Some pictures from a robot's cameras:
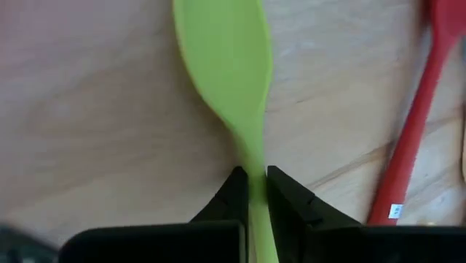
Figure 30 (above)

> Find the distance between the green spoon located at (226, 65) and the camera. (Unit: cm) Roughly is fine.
10 centimeters
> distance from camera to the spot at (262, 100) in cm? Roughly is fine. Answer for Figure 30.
10 centimeters
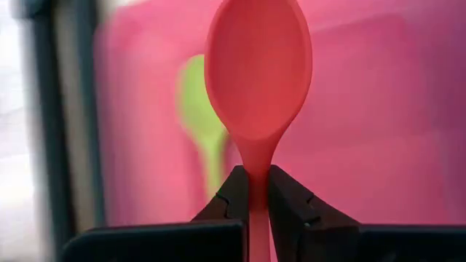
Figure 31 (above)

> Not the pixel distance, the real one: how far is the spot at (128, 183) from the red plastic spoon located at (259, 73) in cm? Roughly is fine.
16 centimeters
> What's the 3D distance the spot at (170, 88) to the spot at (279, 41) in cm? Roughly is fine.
12 centimeters
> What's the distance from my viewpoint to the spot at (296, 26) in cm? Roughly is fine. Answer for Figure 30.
11 centimeters
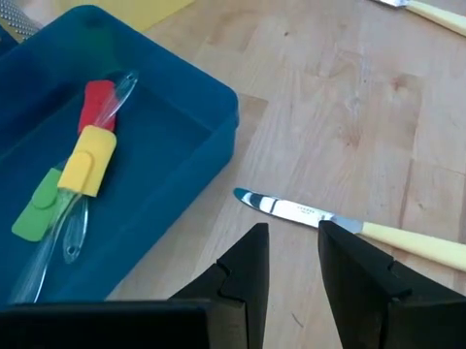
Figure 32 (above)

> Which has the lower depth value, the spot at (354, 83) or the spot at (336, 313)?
the spot at (336, 313)
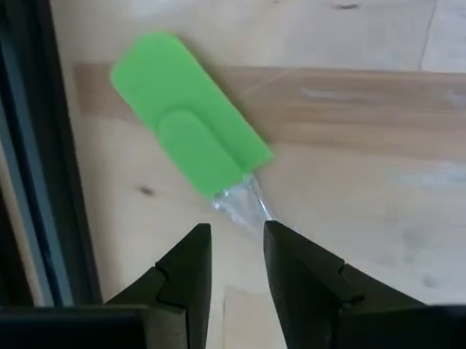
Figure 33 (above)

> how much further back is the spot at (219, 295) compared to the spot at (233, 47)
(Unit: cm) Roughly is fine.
5 centimeters
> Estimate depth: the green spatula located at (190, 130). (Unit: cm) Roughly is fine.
14 centimeters
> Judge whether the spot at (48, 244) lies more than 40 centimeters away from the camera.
no
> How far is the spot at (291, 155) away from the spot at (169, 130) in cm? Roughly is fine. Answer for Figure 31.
10 centimeters
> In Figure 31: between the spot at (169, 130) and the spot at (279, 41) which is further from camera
the spot at (169, 130)
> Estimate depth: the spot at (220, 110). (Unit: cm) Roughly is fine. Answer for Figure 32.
26 centimeters
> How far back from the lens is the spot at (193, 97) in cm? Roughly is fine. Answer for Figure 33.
13 centimeters
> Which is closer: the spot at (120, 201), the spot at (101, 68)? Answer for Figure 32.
the spot at (120, 201)
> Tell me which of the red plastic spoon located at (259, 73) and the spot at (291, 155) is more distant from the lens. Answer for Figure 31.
the spot at (291, 155)
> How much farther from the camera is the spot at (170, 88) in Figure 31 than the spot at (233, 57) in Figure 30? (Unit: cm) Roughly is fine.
10 centimeters
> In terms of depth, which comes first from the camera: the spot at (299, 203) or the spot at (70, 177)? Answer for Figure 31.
the spot at (299, 203)
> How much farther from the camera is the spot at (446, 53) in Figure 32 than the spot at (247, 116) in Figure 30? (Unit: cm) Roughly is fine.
21 centimeters
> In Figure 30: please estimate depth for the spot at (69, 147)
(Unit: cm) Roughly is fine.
8 centimeters
